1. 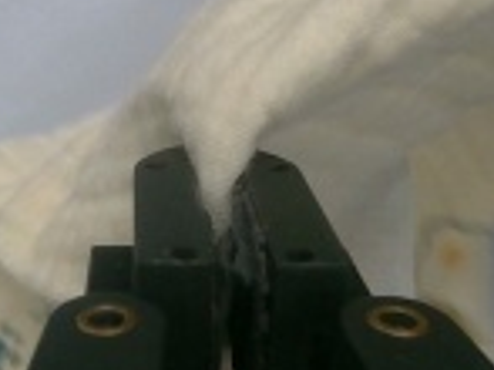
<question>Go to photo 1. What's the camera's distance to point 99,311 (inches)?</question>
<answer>3.1 inches</answer>
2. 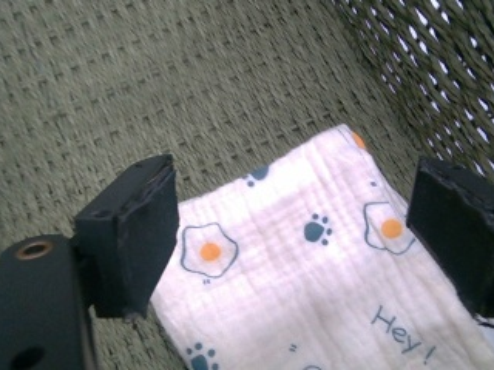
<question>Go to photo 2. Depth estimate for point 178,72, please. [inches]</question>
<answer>8.6 inches</answer>
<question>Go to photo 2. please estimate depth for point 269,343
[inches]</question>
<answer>6.3 inches</answer>
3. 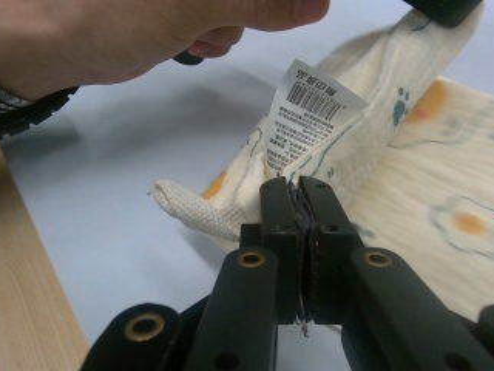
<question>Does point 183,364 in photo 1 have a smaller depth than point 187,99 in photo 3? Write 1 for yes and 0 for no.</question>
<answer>1</answer>
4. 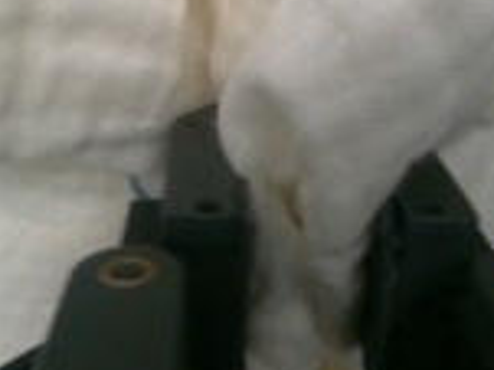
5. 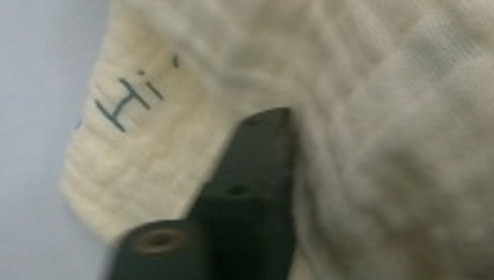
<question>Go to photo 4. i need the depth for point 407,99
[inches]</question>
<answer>3.3 inches</answer>
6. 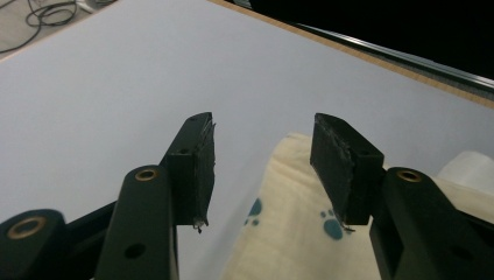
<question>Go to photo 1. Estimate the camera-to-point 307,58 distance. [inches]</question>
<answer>4.4 inches</answer>
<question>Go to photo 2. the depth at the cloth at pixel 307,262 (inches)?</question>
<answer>6.6 inches</answer>
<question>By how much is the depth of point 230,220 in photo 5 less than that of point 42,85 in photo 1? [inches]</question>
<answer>7.1 inches</answer>
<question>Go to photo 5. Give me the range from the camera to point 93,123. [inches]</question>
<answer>5.7 inches</answer>
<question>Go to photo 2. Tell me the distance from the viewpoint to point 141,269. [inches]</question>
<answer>3.3 inches</answer>
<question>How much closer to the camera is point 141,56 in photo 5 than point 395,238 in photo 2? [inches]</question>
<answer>1.3 inches</answer>
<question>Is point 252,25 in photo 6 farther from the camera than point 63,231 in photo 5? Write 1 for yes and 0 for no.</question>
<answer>1</answer>
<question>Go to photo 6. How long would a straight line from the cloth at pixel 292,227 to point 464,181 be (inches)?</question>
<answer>4.5 inches</answer>
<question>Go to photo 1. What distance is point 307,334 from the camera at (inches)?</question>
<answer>3.4 inches</answer>
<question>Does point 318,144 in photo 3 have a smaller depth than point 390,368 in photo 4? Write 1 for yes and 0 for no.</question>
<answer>0</answer>
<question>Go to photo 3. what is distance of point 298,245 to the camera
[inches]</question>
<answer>3.1 inches</answer>
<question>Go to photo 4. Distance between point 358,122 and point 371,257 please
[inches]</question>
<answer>0.7 inches</answer>
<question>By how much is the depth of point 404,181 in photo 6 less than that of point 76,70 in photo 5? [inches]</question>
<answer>3.3 inches</answer>
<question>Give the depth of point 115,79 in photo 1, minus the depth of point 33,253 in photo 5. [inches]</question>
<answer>4.7 inches</answer>
